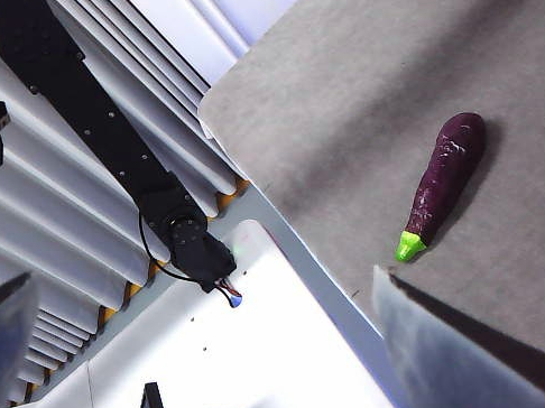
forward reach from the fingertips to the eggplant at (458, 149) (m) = 0.36
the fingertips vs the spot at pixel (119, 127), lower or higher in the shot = lower
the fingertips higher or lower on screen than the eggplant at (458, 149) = lower
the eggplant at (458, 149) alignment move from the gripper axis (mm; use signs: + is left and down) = (-242, 74)
